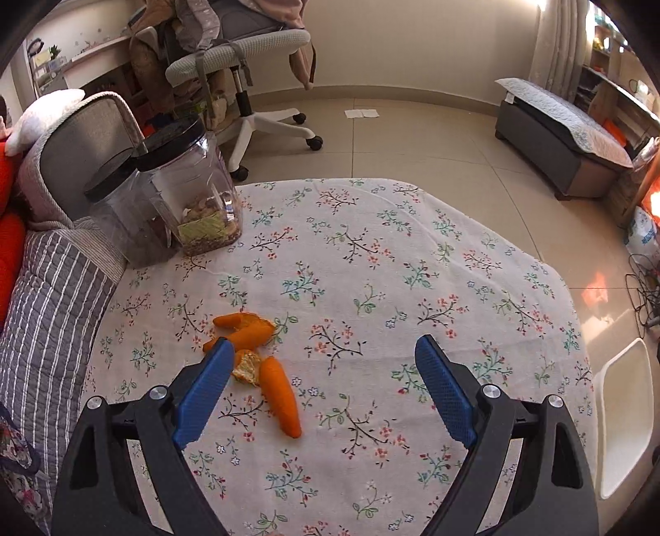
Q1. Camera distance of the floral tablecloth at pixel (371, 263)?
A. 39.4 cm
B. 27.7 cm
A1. B

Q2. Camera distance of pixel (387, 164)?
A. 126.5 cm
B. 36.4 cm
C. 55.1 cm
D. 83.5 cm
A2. D

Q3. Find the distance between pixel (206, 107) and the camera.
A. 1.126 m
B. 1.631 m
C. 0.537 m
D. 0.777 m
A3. A

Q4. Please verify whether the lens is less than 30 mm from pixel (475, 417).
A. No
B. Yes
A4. A

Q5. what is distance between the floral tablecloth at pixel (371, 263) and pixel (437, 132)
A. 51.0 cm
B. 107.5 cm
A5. B

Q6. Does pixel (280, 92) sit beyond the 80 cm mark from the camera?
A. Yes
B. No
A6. A

